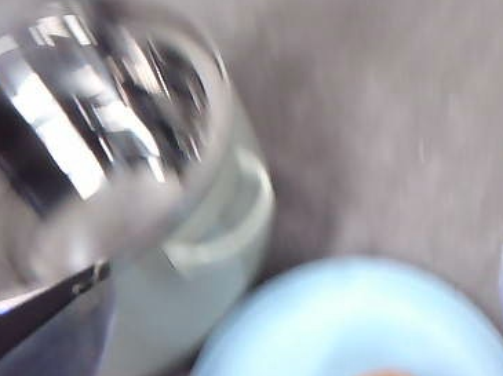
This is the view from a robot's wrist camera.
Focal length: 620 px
Question: What's the approach-axis offset to the plate located at <327, 339> from the fingertips? In inches, please. Round it.
Answer: Roughly 9 in ahead of the tips.

Question: Where's the plate located at <327, 339> relative to the claw, left or right?
Answer: I'm going with right.

Question: To aim at the plate located at <327, 339>, must I shift up or down in what my camera sees?
Answer: Should be down.

